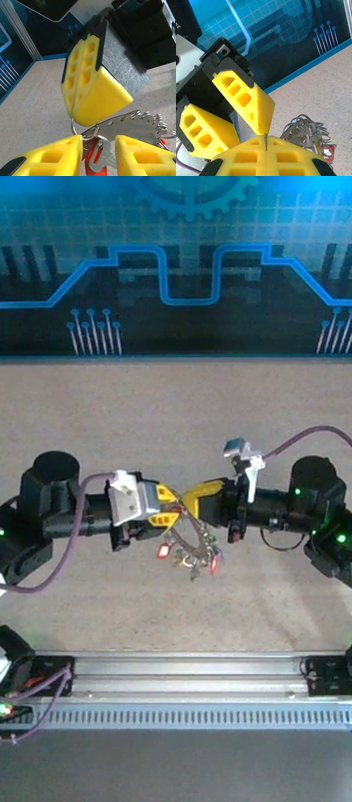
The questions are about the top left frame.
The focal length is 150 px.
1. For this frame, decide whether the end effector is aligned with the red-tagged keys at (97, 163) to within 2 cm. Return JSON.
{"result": false}
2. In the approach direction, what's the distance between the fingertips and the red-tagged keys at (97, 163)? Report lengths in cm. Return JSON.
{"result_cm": 0.9}
